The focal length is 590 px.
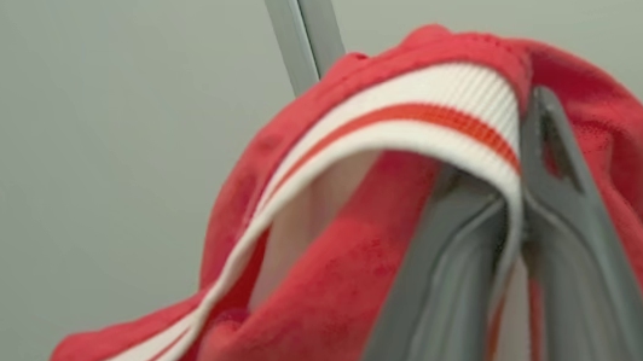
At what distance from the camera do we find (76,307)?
656mm

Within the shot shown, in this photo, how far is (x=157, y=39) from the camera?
2.146 ft

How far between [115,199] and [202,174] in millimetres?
87

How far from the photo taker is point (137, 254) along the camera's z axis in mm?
679

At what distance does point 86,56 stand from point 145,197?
0.150m

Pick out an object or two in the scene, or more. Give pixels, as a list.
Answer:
- jersey [289, 309]

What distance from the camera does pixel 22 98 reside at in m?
0.599

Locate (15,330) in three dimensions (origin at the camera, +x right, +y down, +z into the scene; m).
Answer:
(-0.258, 0.126, 0.631)

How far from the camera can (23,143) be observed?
60.7cm

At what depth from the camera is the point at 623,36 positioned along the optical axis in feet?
3.858

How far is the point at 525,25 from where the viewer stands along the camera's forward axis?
38.37 inches

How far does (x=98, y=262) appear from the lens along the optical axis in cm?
66.0

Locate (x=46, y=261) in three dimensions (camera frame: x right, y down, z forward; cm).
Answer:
(-23.8, 6.8, 63.5)
